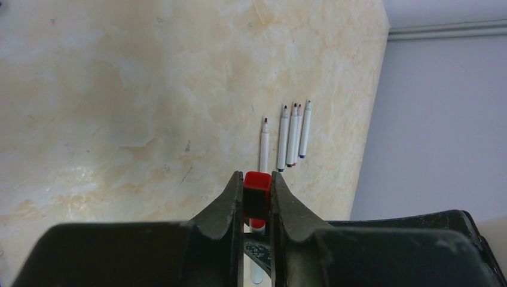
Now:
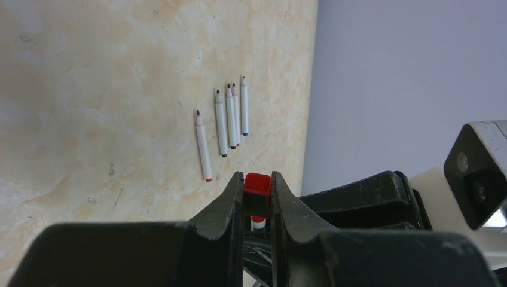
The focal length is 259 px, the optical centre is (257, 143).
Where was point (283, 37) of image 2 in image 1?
[348, 77]
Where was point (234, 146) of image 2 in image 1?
[290, 164]
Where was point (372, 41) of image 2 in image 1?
[438, 95]
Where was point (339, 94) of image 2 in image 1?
[397, 144]
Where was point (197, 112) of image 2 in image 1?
[265, 119]
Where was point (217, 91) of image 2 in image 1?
[285, 107]
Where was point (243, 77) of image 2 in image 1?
[309, 101]
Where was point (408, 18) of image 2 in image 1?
[481, 76]
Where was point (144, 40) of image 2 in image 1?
[237, 44]
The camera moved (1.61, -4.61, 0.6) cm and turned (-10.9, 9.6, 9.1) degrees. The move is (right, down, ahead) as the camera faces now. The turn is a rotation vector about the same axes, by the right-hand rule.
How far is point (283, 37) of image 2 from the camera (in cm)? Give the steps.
In image 1: (348, 77)
Lens distortion: small
Without the rotation = (348, 77) rotated by (10.9, -9.6, -9.1) degrees = (291, 14)
Disparity in y = 14 - 37 = -23 px
Pixels from centre = 14 - 143 = -129 px
Depth = (focal length * move down - pixels from centre * move ahead) / disparity = (259 * (-4.61) - (-129) * 0.6) / (-23) = (-1193.99 - (-77.4)) / (-23) = -1116.59 / (-23) = 48.5 cm
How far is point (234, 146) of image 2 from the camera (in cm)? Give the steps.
In image 1: (290, 164)
Lens distortion: small
Without the rotation = (290, 164) rotated by (10.9, -9.6, -9.1) degrees = (245, 113)
Disparity in y = 113 - 146 = -33 px
Pixels from centre = 113 - 143 = -30 px
Depth = (focal length * move down - pixels from centre * move ahead) / disparity = (259 * (-4.61) - (-30) * 0.6) / (-33) = (-1193.99 - (-18)) / (-33) = -1175.99 / (-33) = 35.6 cm
